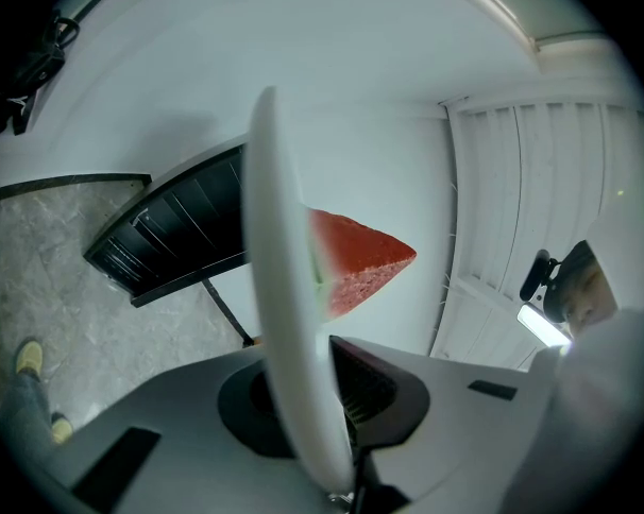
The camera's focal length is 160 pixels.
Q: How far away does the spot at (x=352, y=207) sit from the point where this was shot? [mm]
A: About 1265 mm.
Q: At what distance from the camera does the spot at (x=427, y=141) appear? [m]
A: Its depth is about 1.149 m.
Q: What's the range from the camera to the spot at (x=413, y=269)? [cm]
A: Roughly 166.4 cm.
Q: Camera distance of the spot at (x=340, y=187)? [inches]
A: Looks like 46.6 in.
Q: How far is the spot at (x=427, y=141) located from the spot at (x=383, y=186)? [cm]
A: My estimate is 68.4 cm.
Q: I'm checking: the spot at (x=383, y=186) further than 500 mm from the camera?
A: Yes
